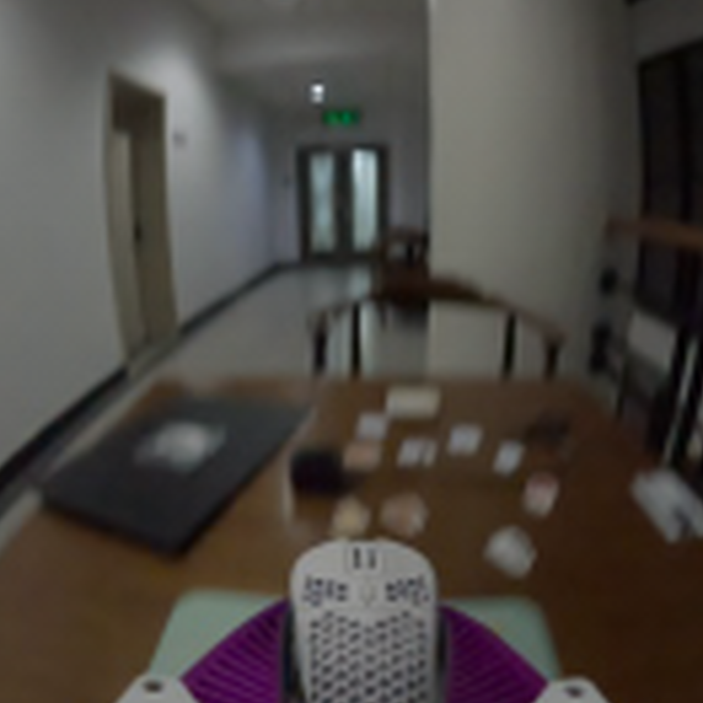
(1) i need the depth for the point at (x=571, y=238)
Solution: Estimated at 55.5in.
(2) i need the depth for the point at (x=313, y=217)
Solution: Estimated at 268.0in.
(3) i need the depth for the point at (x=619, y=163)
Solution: Estimated at 53.9in.
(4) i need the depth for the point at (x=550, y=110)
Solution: Estimated at 51.5in.
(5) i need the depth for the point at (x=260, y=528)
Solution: Estimated at 15.1in.
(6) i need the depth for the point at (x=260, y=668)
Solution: Estimated at 3.8in.
